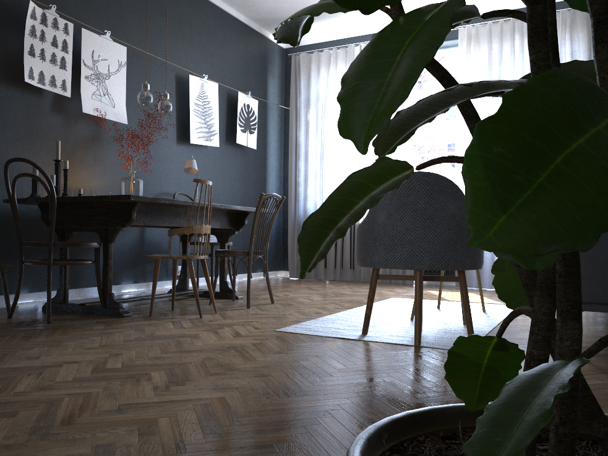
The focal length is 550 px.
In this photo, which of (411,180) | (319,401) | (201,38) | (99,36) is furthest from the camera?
(201,38)

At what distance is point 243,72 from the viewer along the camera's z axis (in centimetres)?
628

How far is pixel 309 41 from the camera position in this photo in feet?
22.7

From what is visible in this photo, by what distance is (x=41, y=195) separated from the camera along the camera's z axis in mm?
3958

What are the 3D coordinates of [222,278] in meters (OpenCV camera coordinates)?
(-0.66, 0.41, 4.44)

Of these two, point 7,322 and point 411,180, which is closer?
point 411,180

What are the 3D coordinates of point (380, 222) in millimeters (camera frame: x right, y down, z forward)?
(368, -27, 2655)

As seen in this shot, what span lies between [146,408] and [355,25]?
228 inches

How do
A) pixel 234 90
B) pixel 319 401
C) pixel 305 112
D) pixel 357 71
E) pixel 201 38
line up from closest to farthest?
pixel 357 71 → pixel 319 401 → pixel 201 38 → pixel 234 90 → pixel 305 112

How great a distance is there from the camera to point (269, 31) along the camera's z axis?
263 inches

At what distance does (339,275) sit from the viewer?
21.3ft

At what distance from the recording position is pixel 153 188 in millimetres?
4982

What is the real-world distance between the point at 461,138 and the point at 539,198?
5.85 m

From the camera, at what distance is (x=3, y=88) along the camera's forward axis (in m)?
3.70

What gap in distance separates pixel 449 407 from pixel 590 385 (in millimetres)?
1575

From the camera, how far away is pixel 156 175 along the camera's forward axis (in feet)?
16.5

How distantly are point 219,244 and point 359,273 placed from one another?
2.35m

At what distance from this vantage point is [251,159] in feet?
21.1

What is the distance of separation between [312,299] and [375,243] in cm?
185

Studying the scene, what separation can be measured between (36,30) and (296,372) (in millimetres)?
3209

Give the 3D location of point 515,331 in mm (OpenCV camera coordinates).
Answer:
(1168, 571, 3030)

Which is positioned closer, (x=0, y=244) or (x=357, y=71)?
(x=357, y=71)

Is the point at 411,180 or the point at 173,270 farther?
the point at 173,270
